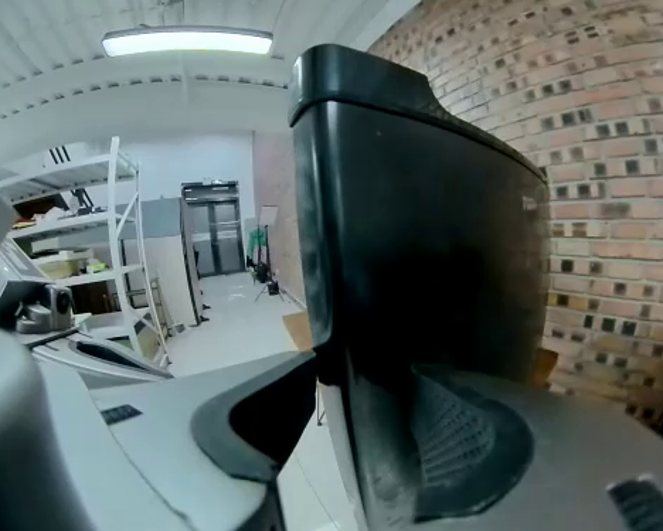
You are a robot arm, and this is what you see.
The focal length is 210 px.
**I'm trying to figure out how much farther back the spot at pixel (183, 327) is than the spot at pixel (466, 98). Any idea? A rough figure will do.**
2.1 m

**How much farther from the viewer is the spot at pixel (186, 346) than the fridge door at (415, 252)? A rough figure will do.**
2.2 m

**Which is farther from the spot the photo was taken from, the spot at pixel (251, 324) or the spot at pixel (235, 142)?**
the spot at pixel (235, 142)

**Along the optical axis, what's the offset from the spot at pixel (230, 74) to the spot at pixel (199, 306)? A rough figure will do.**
1.6 m

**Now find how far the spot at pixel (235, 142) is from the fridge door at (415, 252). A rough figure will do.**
5.9 m

